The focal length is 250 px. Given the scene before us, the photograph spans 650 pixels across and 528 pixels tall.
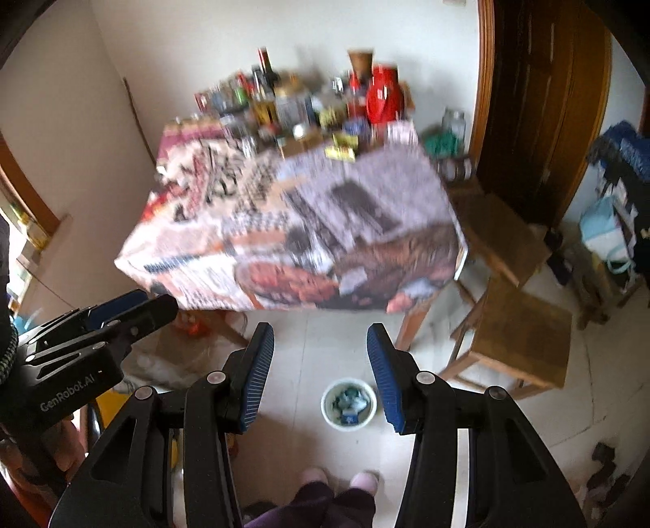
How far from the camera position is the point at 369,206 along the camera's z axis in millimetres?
429

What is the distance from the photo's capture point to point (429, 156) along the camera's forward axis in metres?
0.501

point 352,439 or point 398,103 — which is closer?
point 398,103

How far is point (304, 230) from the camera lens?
42.2 centimetres

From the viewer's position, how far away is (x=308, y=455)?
75.1 centimetres

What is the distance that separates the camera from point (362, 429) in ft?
2.575

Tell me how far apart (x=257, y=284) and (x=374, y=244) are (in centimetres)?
23.4

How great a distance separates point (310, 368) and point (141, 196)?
111.3cm

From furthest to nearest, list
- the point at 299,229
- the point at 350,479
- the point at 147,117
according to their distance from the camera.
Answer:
the point at 147,117, the point at 350,479, the point at 299,229

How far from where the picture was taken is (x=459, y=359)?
59.3cm

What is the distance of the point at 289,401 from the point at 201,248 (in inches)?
28.74

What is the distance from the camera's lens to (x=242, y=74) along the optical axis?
711mm

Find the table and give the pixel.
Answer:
[284,228]

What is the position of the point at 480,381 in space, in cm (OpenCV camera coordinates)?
(66.7, 46.1, 78.9)

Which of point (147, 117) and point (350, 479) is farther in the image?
point (147, 117)

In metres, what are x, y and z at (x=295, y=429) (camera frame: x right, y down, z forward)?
(-0.084, 0.620, 0.820)

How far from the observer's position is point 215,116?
27.14 inches

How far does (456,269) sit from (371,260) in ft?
0.497
